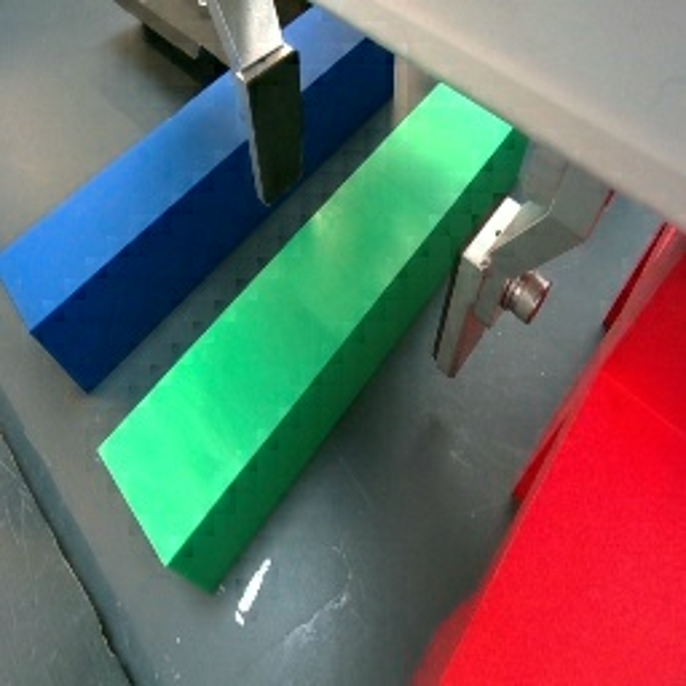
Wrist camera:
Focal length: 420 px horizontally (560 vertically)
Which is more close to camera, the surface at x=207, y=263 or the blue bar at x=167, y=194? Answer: blue bar at x=167, y=194
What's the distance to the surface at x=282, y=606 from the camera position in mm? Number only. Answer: 138
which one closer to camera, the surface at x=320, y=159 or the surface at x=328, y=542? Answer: surface at x=328, y=542
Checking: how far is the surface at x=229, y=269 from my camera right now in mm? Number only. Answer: 197
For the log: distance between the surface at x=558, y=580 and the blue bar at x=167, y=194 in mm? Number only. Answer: 161
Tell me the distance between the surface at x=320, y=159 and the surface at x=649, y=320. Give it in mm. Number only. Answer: 171
